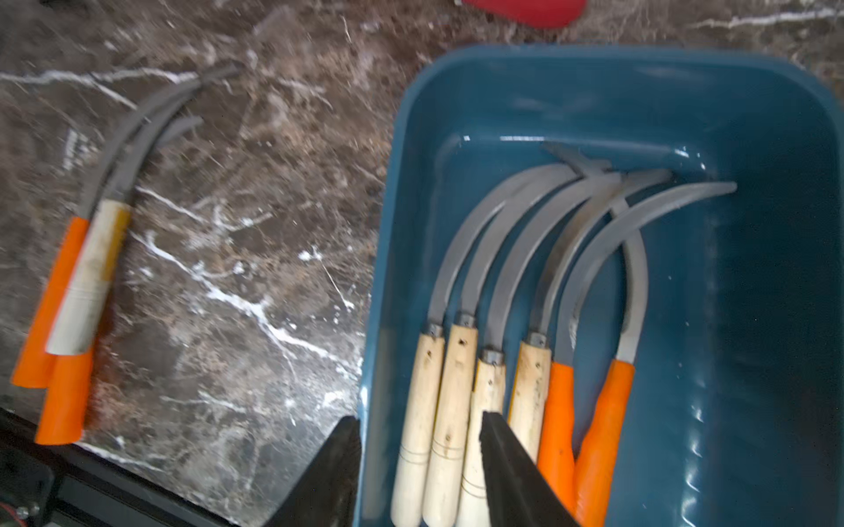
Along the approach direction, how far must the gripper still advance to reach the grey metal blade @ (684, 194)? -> approximately 14.6 cm
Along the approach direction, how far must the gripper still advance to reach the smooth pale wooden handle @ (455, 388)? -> approximately 8.9 cm
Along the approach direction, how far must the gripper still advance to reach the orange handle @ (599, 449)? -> approximately 6.7 cm
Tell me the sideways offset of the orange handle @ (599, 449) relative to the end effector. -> right: 12.2 cm
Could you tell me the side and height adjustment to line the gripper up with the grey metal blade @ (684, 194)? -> right: 18.5 cm; up: 3.5 cm
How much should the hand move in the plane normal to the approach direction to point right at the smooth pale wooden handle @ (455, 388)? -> right: 2.4 cm; down: 8.2 cm
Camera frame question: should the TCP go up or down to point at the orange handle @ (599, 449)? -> down
